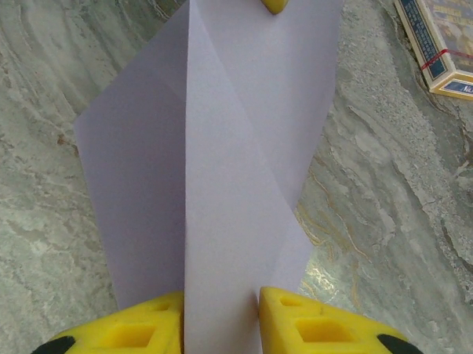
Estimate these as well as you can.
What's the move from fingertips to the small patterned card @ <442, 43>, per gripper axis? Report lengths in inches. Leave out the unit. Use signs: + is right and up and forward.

5.7, 2.9, 6.1

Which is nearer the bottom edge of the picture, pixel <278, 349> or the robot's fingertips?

pixel <278, 349>

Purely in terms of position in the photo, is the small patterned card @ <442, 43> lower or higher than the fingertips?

higher

